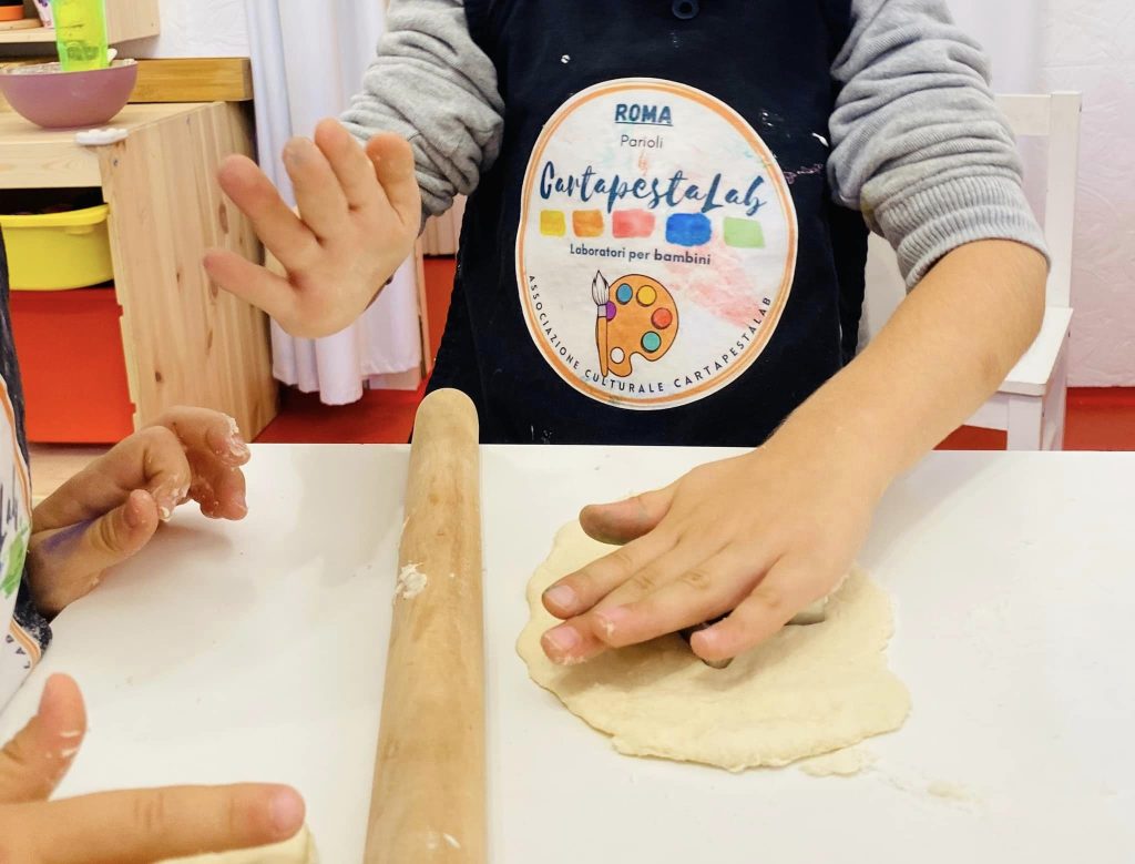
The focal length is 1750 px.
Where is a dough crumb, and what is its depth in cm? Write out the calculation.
Location: (839, 763)
Edge pixels: (800, 769), (873, 758)
Span in pixels = √((873 - 800)² + (769 - 758)²) = 74 px
True span ≈ 2.9 cm
Distance from the camera = focal length × true span / span in pixels = 1750 × 2.9 / 74 = 68.6 cm
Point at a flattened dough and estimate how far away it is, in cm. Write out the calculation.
Location: (735, 698)
Edge pixels: (523, 660), (908, 693)
Span in pixels = √((908 - 523)² + (693 - 660)²) = 386 px
True span ≈ 15.6 cm
Distance from the camera = focal length × true span / span in pixels = 1750 × 15.6 / 386 = 70.7 cm
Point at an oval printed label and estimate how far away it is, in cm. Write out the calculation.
Location: (653, 244)
Edge pixels: (651, 81), (655, 408)
Span in pixels = √((655 - 651)² + (408 - 81)²) = 327 px
True span ≈ 18.8 cm
Distance from the camera = focal length × true span / span in pixels = 1750 × 18.8 / 327 = 100.6 cm
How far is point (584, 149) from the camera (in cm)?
101.6
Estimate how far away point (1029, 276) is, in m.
0.911
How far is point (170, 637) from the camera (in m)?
0.752
